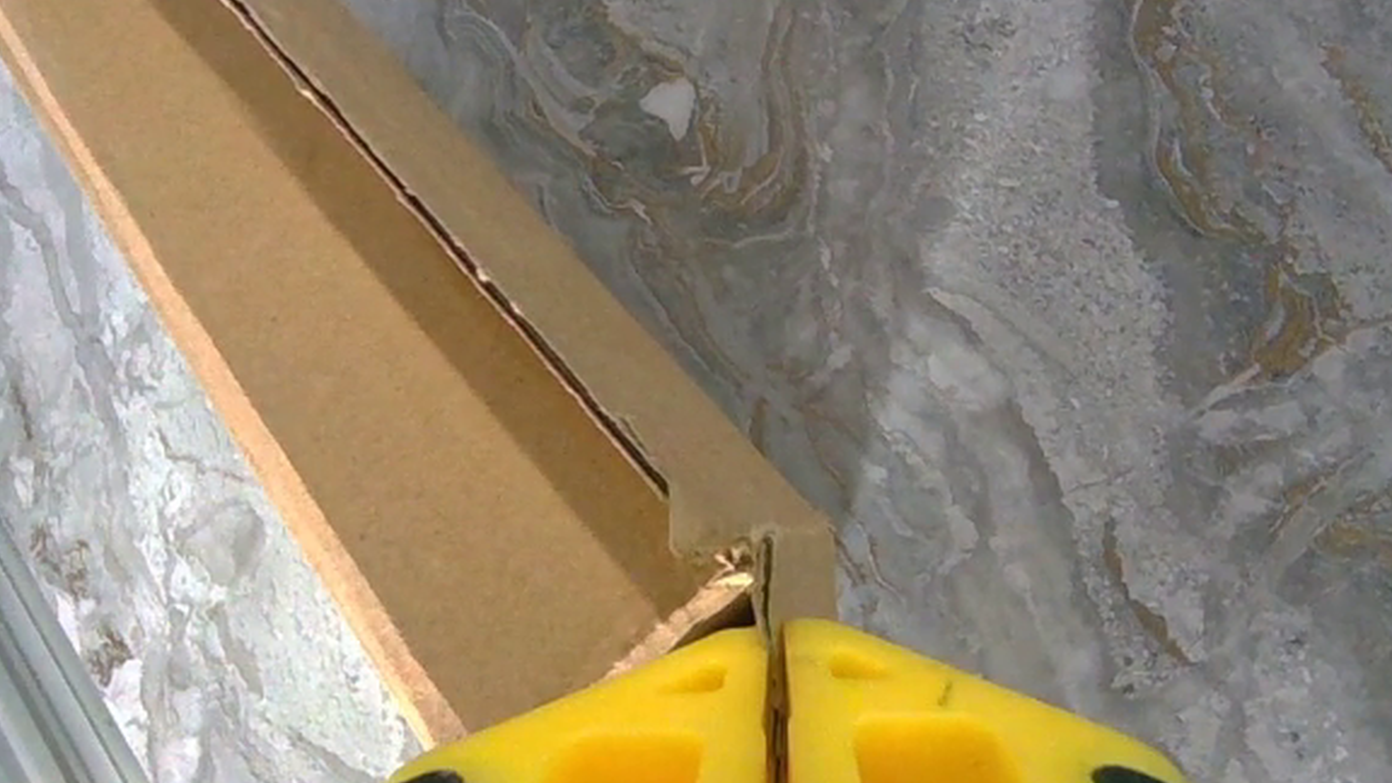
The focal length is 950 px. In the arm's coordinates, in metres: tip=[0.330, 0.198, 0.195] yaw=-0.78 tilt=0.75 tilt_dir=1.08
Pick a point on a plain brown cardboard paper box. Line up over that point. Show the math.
Plain brown cardboard paper box: at (554, 457)
Where the gripper would land: (947, 606)
Offset right in the picture ≈ -0.032 m
Offset up in the picture ≈ 0.024 m
Picture right, in the arm's axes = (cos(yaw), sin(yaw)) = (cos(-0.78), sin(-0.78)) = (0.711, -0.703)
Picture up, in the arm's axes = (-sin(yaw), cos(yaw)) = (0.703, 0.711)
Move = offset right · picture right + offset up · picture up = -0.032 · (0.711, -0.703) + 0.024 · (0.703, 0.711) = (-0.006, 0.040) m
Target = tip + move = (0.330, 0.198) + (-0.006, 0.040) = (0.324, 0.238) m
Distance to move = √((-0.006)² + 0.040²) = 0.040 m
Lined up to begin with (within 0.02 m)? 0.040 ≥ 0.02, so no
